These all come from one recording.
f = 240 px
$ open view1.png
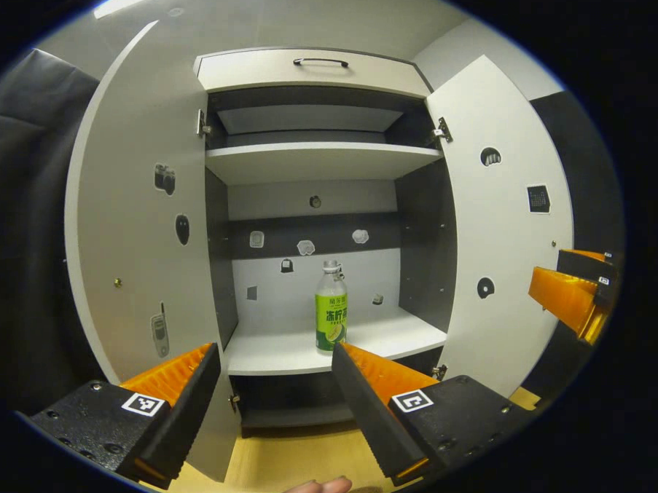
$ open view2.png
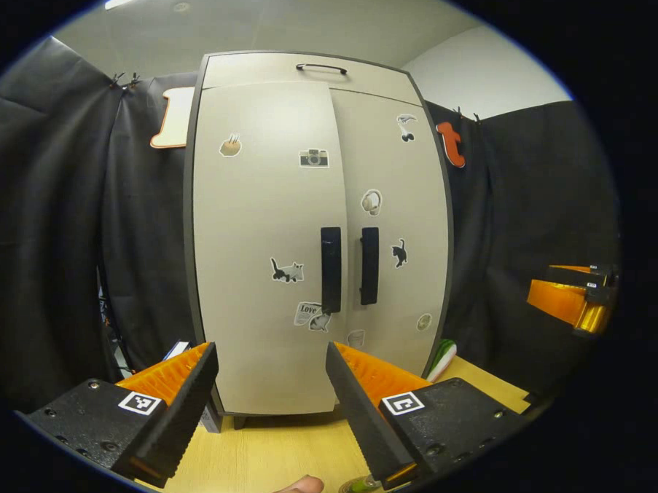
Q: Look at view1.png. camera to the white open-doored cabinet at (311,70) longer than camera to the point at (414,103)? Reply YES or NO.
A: NO
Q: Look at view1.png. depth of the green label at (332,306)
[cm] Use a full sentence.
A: The green label at (332,306) is at a depth of 41.1 cm.
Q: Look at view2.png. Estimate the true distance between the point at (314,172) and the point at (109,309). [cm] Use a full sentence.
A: The 3D distance between the point at (314,172) and the point at (109,309) comes to 77.5 cm.
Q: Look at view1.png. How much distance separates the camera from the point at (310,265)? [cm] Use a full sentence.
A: The point at (310,265) lies at roughly 63.7 cm from the camera.
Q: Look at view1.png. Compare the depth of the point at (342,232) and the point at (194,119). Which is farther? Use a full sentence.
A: Seen from the camera, of the point at (342,232) and the point at (194,119) the further one is the point at (342,232).
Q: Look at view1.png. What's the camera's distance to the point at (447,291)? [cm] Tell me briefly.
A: The point at (447,291) is at a depth of 46.7 cm.
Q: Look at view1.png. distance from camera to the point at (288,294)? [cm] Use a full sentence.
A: The distance between the camera and the point at (288,294) comes out to 62.6 cm.
